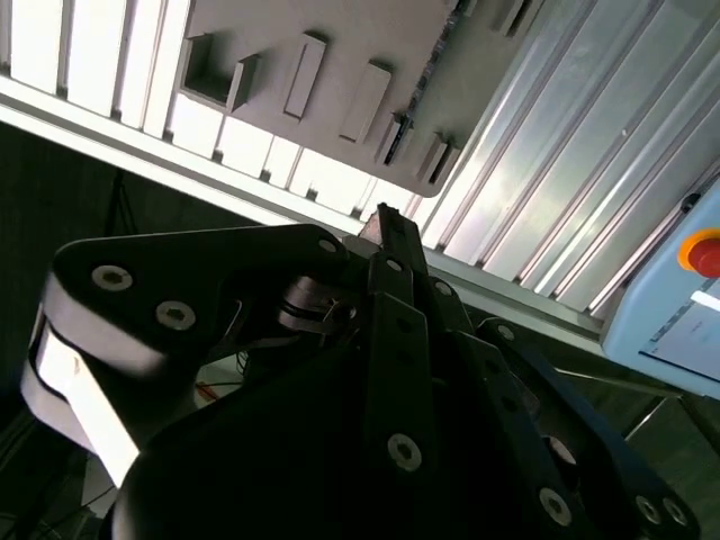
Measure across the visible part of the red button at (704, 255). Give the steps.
Physical size ≈ 2.7 cm
Edge pixels: (704, 240), (704, 276)
Size in pixels = 276 − 240 = 36 px
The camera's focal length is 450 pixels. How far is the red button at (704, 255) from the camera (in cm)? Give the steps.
Depth = focal length × physical size ÷ size in pixels = 450 × 2.7 ÷ 36 = 33.8 cm
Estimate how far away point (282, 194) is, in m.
0.366
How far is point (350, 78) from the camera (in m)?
0.310
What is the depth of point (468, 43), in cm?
29.8
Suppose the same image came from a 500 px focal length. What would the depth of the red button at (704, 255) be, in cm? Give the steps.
Depth = focal length × physical size ÷ size in pixels = 500 × 2.7 ÷ 36 = 37.5 cm
